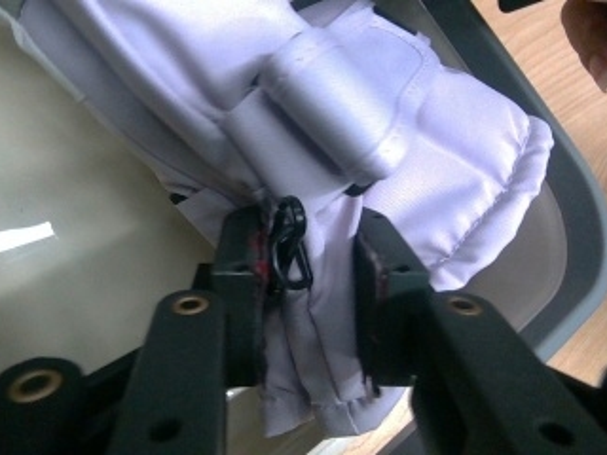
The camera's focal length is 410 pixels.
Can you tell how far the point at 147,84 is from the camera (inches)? 3.3 in
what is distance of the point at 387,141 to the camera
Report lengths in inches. 3.1 in
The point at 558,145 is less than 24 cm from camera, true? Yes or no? Yes
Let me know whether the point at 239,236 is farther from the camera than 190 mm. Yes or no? No
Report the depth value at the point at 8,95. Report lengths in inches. 6.3 in
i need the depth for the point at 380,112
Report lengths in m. 0.080 m
